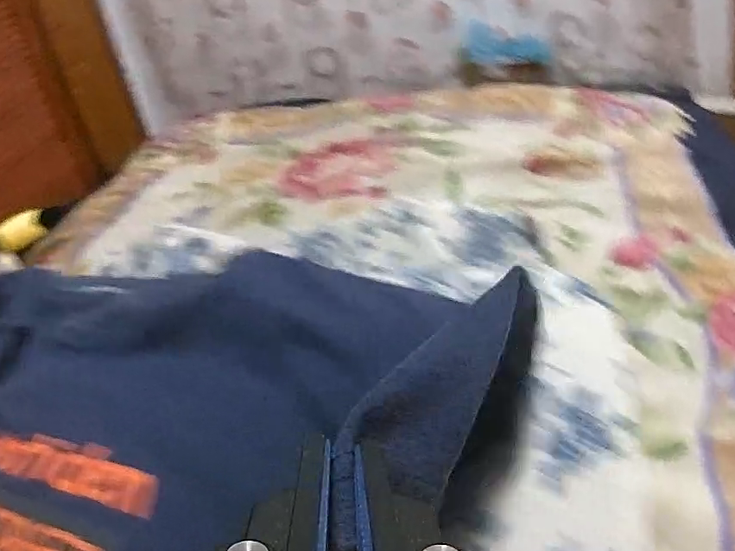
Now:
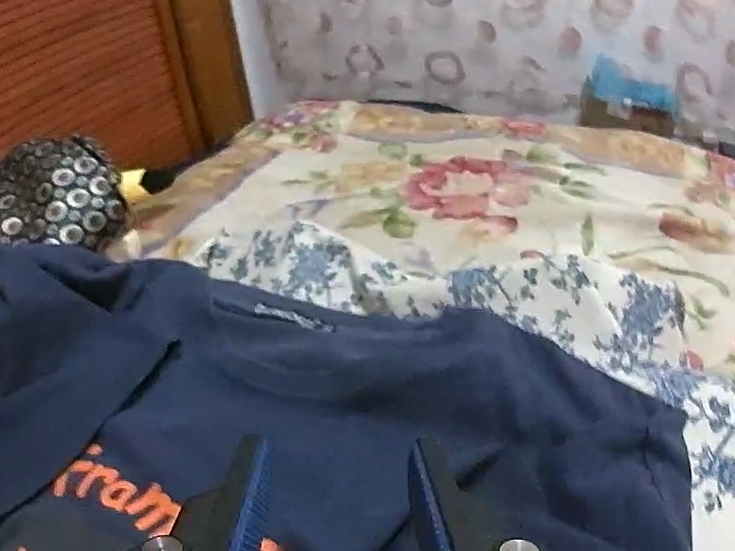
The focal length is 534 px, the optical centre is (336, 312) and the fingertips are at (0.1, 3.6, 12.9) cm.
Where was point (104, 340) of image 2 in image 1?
out of view
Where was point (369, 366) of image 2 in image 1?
[160, 313]
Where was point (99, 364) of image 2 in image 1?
out of view
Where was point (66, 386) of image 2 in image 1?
out of view
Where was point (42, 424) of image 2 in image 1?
out of view
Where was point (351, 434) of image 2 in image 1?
[153, 371]
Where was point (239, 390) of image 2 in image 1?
[70, 353]
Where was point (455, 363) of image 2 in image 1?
[246, 299]
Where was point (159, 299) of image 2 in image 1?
[18, 299]
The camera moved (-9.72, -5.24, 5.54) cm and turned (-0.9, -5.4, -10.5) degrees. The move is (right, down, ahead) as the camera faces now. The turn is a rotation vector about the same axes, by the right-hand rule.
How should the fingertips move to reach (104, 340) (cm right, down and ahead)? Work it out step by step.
Match in image 1: out of view, so can't triangulate
Depth: about 32.6 cm
Right of the camera: about -15.2 cm
Down from the camera: about 1.8 cm
From the fingertips = (right, down, depth) - fingertips = (-15.2, 1.8, 32.6) - (0.1, 3.6, 12.9) = (-15.3, -1.8, 19.7) cm
Is that point where the fingertips would close? no
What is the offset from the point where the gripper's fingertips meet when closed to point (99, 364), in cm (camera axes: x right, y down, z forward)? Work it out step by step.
Match in image 1: out of view, so can't triangulate
Depth: about 31.1 cm
Right of the camera: about -14.9 cm
Down from the camera: about 3.3 cm
From the fingertips = (right, down, depth) - fingertips = (-14.9, 3.3, 31.1) - (0.1, 3.6, 12.9) = (-15.0, -0.3, 18.2) cm
Is that point where the fingertips would close? no
